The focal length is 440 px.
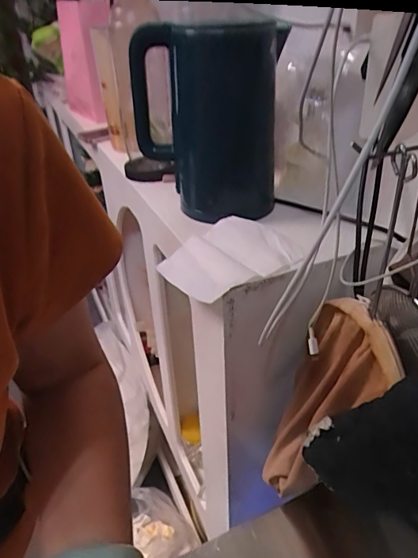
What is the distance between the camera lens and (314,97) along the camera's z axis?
63.3 cm

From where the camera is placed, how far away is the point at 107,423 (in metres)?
0.35

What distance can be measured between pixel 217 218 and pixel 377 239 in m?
0.21

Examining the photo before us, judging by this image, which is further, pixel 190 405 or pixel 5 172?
pixel 190 405

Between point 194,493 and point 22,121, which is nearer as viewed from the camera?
point 22,121

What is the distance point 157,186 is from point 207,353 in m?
0.31

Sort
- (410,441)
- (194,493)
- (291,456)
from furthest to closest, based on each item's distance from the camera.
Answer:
(194,493) > (291,456) > (410,441)

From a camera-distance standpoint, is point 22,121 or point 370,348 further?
point 370,348

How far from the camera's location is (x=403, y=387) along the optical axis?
304 mm

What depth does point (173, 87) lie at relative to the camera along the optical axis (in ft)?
1.99

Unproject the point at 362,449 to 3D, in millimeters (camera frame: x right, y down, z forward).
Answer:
(110, 122, 317)

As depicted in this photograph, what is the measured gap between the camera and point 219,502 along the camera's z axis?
0.90m

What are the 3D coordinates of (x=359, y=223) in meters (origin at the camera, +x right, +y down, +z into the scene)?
(0.199, -0.073, 0.584)

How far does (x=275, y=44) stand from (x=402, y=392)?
1.519ft

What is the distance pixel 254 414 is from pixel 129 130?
533 mm

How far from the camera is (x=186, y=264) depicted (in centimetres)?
55.0

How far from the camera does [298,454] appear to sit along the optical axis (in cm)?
51.4

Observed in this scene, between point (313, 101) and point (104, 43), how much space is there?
449mm

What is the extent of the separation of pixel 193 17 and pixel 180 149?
0.34 metres

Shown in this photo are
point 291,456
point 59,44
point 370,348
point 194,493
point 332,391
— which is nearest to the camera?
point 370,348

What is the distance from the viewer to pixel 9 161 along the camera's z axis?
7.54 inches

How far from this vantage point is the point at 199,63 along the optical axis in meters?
0.63

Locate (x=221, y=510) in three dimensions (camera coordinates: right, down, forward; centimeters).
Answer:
(2.5, 47.0, 89.7)
